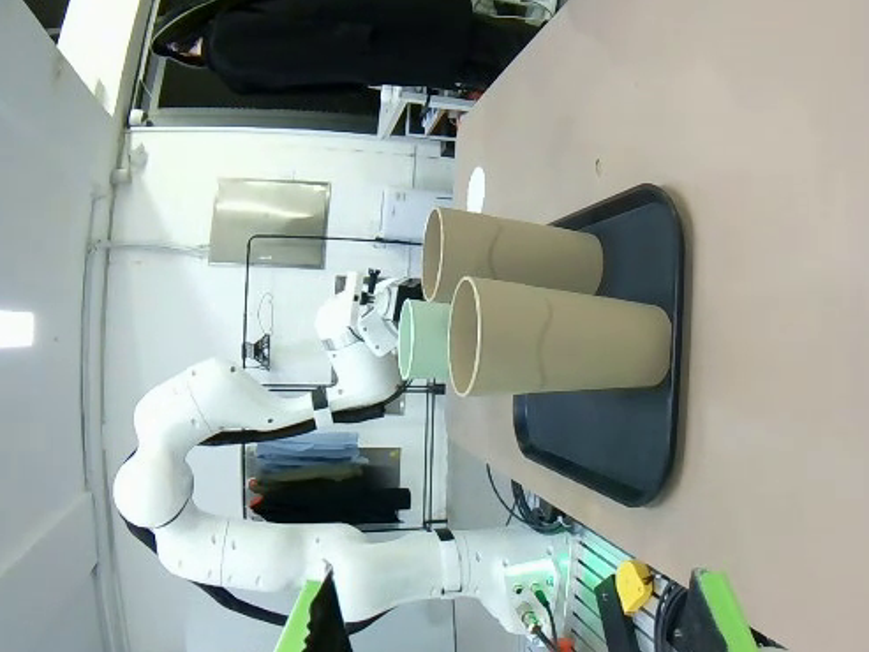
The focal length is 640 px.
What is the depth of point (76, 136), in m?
3.05
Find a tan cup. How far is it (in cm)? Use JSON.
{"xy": [464, 244], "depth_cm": 55.2}
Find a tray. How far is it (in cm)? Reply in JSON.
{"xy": [609, 439], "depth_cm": 57.6}
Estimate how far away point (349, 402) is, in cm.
99.5
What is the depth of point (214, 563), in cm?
92.4
